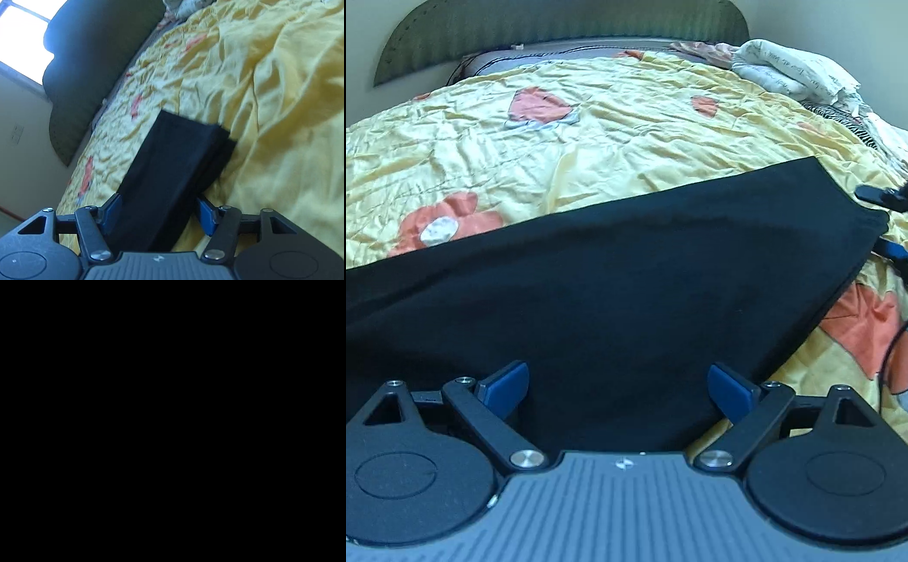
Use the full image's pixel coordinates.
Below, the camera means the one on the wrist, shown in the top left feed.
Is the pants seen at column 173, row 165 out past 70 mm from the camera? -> yes
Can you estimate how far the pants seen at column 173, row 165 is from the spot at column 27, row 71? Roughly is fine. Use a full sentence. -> The Euclidean distance from the spot at column 27, row 71 to the pants seen at column 173, row 165 measures 1672 mm.
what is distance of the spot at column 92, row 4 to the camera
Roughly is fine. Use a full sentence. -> From the viewpoint of this photo, the spot at column 92, row 4 is 1199 mm away.
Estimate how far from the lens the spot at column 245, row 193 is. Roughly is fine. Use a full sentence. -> In this image, the depth of the spot at column 245, row 193 is roughly 118 mm.
